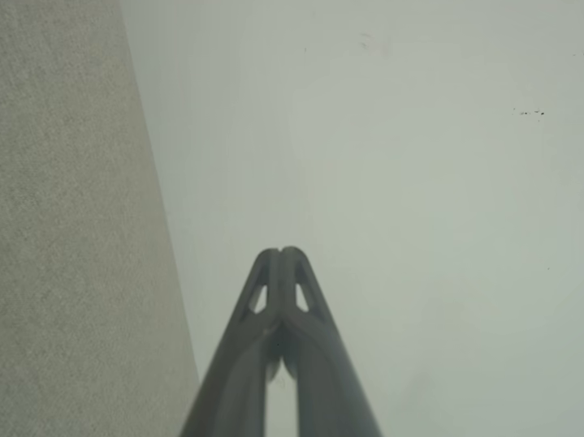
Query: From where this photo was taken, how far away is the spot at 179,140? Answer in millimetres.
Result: Close to 569 mm.
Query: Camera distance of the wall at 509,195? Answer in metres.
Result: Depth: 0.577 m.
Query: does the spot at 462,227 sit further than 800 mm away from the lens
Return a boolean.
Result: false
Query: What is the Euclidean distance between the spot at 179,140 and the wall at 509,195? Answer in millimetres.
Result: Roughly 485 mm.
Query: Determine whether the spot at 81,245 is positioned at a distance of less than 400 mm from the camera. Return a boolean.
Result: true
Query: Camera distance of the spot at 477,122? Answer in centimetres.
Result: Estimated at 54.2 cm.
